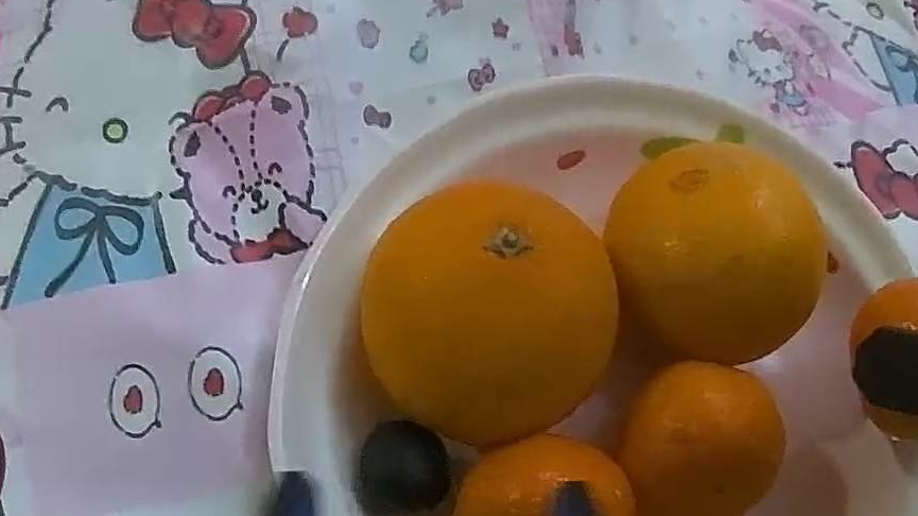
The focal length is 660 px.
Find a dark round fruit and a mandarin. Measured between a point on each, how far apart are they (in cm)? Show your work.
Dark round fruit: at (400, 465), depth ≈ 15.1 cm
Mandarin: at (488, 288), depth ≈ 13.4 cm
Difference in the image plane ≈ 4.5 cm
Depth difference = 15.1 - 13.4 = 1.7 cm
Total distance = sqrt(difference in the image plane^2 + depth difference^2) = sqrt(4.5^2 + 1.7^2) = 4.8 cm
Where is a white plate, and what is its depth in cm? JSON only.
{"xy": [860, 509], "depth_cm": 15.9}
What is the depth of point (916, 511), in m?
0.147
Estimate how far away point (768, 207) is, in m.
0.145
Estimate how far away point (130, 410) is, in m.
0.155
